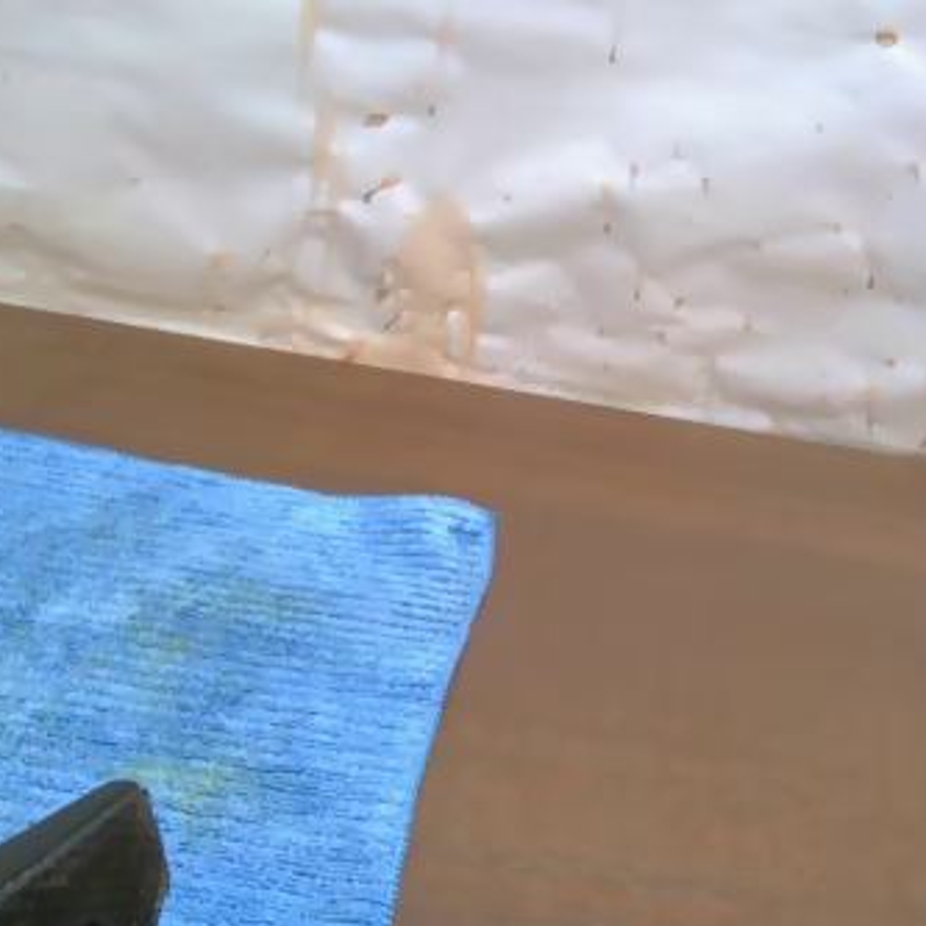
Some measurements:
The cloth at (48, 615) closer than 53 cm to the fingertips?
yes
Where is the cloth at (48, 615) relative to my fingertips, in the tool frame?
21.2 cm to the left, 12.7 cm down, 21.8 cm forward
